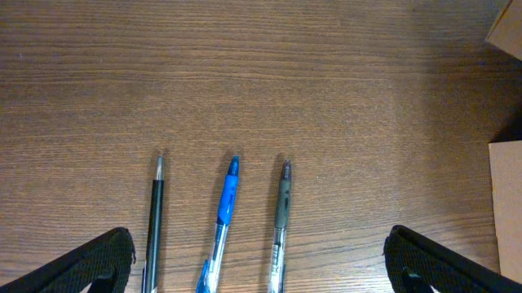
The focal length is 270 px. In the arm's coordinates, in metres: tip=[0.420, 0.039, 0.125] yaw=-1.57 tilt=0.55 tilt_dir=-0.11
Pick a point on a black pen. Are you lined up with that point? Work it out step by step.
Black pen: pixel (157, 208)
Spot straight below the gripper: (249, 199)
Offset right in the picture ~ -0.076 m
Offset up in the picture ~ -0.007 m
Picture right, in the arm's axes = (cos(yaw), sin(yaw)) = (cos(-1.57), sin(-1.57)) = (0.001, -1.000)
Picture up, in the arm's axes = (-sin(yaw), cos(yaw)) = (1.000, 0.001)
Move = offset right * picture right + offset up * picture up = -0.076 * (0.001, -1.000) + (-0.007) * (1.000, 0.001) = (-0.007, 0.076) m
Goal = tip + move = (0.420, 0.039) + (-0.007, 0.076) = (0.413, 0.115) m
Length of the move = sqrt((-0.007)**2 + 0.076**2) = 0.076 m
Lined up (within 0.02 m)? 0.076 >= 0.02, so no
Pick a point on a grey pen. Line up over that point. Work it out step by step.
Grey pen: pixel (278, 268)
Spot straight below the gripper: (249, 199)
Offset right in the picture ~ 0.025 m
Offset up in the picture ~ -0.056 m
Picture right, in the arm's axes = (cos(yaw), sin(yaw)) = (cos(-1.57), sin(-1.57)) = (0.001, -1.000)
Picture up, in the arm's axes = (-sin(yaw), cos(yaw)) = (1.000, 0.001)
Move = offset right * picture right + offset up * picture up = 0.025 * (0.001, -1.000) + (-0.056) * (1.000, 0.001) = (-0.056, -0.025) m
Goal = tip + move = (0.420, 0.039) + (-0.056, -0.025) = (0.364, 0.014) m
Length of the move = sqrt((-0.056)**2 + (-0.025)**2) = 0.061 m
Lined up to begin with (within 0.02 m)? 0.061 >= 0.02, so no
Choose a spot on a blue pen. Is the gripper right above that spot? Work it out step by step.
Blue pen: pixel (209, 279)
Spot straight below the gripper: (249, 199)
Offset right in the picture ~ -0.032 m
Offset up in the picture ~ -0.064 m
Picture right, in the arm's axes = (cos(yaw), sin(yaw)) = (cos(-1.57), sin(-1.57)) = (0.001, -1.000)
Picture up, in the arm's axes = (-sin(yaw), cos(yaw)) = (1.000, 0.001)
Move = offset right * picture right + offset up * picture up = -0.032 * (0.001, -1.000) + (-0.064) * (1.000, 0.001) = (-0.064, 0.032) m
Goal = tip + move = (0.420, 0.039) + (-0.064, 0.032) = (0.356, 0.071) m
Length of the move = sqrt((-0.064)**2 + 0.032**2) = 0.072 m
Lined up (within 0.02 m)? 0.072 >= 0.02, so no
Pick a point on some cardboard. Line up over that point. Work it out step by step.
Cardboard: pixel (504, 150)
Spot straight below the gripper: (249, 199)
Offset right in the picture ~ 0.228 m
Offset up in the picture ~ 0.046 m
Picture right, in the arm's axes = (cos(yaw), sin(yaw)) = (cos(-1.57), sin(-1.57)) = (0.001, -1.000)
Picture up, in the arm's axes = (-sin(yaw), cos(yaw)) = (1.000, 0.001)
Move = offset right * picture right + offset up * picture up = 0.228 * (0.001, -1.000) + 0.046 * (1.000, 0.001) = (0.046, -0.228) m
Goal = tip + move = (0.420, 0.039) + (0.046, -0.228) = (0.466, -0.189) m
Length of the move = sqrt(0.046**2 + (-0.228)**2) = 0.233 m
Lined up to begin with (within 0.02 m)? 0.233 >= 0.02, so no
